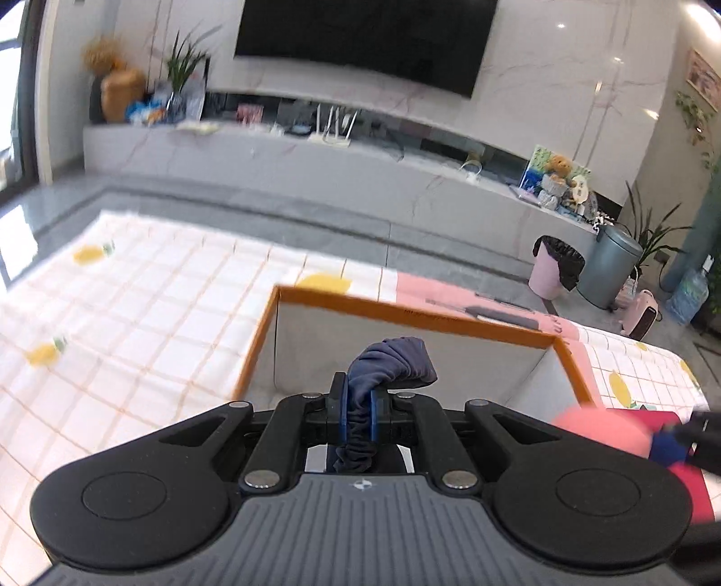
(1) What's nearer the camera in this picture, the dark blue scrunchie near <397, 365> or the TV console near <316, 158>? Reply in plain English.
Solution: Comparing the dark blue scrunchie near <397, 365> with the TV console near <316, 158>, the nearer to the camera is the dark blue scrunchie.
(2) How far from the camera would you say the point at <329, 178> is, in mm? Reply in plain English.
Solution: The point at <329, 178> sits 1479 millimetres from the camera.
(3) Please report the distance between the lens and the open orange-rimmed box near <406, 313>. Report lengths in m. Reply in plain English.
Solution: The open orange-rimmed box near <406, 313> lies at roughly 0.212 metres from the camera.
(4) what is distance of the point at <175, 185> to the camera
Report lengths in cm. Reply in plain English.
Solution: The camera sees the point at <175, 185> at a depth of 148.5 centimetres.
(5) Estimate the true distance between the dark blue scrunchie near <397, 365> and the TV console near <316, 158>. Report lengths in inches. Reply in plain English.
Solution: The dark blue scrunchie near <397, 365> and the TV console near <316, 158> are 58.1 inches apart.
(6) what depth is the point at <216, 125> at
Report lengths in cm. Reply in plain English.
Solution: The range from the camera to the point at <216, 125> is 144.2 centimetres.
